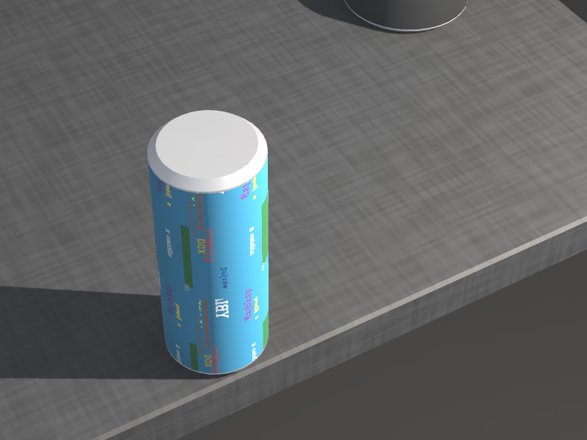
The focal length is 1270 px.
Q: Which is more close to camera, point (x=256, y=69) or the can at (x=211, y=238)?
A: the can at (x=211, y=238)
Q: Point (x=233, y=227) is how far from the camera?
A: ~22.1 inches
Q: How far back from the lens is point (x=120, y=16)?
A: ~33.3 inches
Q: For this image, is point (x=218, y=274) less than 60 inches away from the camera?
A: yep
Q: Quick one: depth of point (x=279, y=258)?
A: ~27.3 inches
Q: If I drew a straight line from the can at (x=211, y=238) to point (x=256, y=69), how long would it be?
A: ~10.5 inches
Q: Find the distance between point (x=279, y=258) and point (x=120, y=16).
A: ~9.6 inches
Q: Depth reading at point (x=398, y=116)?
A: ~30.6 inches
